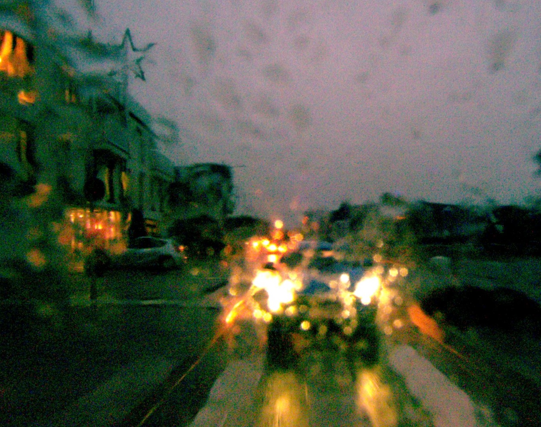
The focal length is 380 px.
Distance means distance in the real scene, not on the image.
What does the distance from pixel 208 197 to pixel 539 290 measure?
38.5 metres

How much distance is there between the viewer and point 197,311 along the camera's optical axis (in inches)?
342

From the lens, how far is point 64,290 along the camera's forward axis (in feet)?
39.8

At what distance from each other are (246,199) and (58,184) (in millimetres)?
36774

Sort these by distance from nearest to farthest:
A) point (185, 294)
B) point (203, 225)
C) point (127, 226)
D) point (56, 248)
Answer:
point (185, 294)
point (56, 248)
point (127, 226)
point (203, 225)

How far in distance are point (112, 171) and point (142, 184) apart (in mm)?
4771

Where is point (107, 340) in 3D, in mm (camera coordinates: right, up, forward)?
(-2531, -2065, 6483)

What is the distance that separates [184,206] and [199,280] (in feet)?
103

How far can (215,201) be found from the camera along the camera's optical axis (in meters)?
46.1

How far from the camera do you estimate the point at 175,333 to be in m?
6.83

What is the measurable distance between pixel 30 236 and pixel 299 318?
1443 cm

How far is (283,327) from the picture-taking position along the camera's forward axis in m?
5.35

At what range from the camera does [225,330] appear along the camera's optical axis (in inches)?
282

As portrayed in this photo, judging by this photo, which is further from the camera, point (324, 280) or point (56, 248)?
point (56, 248)

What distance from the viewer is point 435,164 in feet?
23.7

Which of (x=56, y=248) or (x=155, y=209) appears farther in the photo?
(x=155, y=209)

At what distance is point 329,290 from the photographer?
568 cm

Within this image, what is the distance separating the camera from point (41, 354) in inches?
231

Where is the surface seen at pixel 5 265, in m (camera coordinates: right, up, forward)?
(-8.87, -1.90, 14.82)

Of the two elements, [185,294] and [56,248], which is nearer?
[185,294]

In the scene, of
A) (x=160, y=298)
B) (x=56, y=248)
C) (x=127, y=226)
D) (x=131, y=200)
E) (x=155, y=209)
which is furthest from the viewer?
(x=155, y=209)

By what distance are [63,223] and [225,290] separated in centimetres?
1015

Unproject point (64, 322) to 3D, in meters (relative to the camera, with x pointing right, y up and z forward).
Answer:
(-3.76, -2.11, 7.80)
